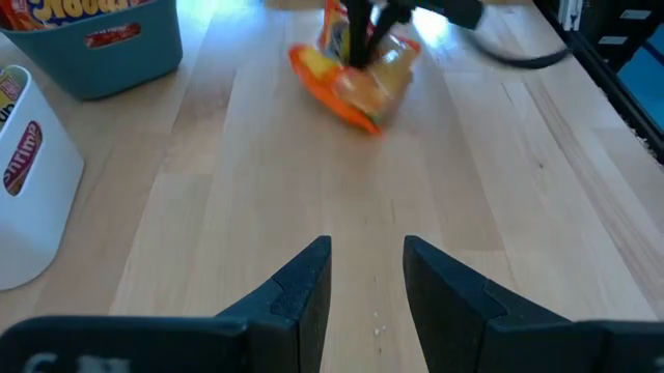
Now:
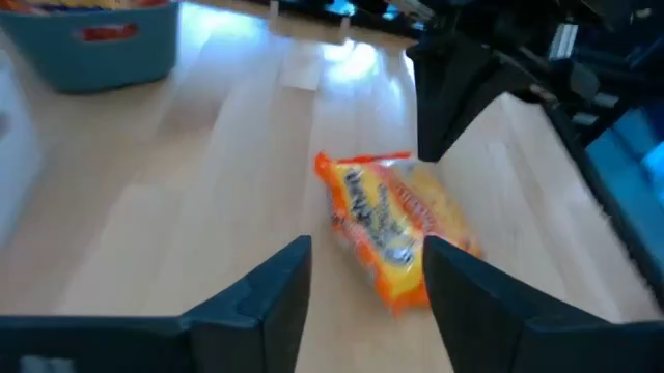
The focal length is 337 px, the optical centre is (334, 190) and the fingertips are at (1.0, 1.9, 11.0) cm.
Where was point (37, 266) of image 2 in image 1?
[94, 256]
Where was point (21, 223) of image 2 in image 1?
[73, 219]
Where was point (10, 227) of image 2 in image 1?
[66, 225]
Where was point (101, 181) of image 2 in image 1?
[133, 175]
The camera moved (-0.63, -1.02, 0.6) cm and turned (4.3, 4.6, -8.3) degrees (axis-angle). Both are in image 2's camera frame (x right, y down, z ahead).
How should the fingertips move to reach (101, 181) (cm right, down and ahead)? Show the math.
Same point in image 1: (133, 175)
Lens distortion: small
Corrected for the turn = (133, 175) rotated by (-4.3, -4.6, 8.3) degrees = (98, 168)
Disparity in y = 168 - 181 = -13 px
Pixels from centre = 168 - 190 = -22 px
Depth = (focal length * move down - pixels from centre * move ahead) / disparity = (337 * (-1.02) - (-22) * 0.6) / (-13) = (-343.74 - (-13.2)) / (-13) = -330.54 / (-13) = 25.4 cm
Right of the camera: about -17.8 cm
Down from the camera: about -0.6 cm
Offset = (right, down, depth) - fingertips = (-17.8, -0.6, 25.4) - (1.0, 1.9, 11.0) = (-18.8, -2.5, 14.4) cm
Between the fingers? no
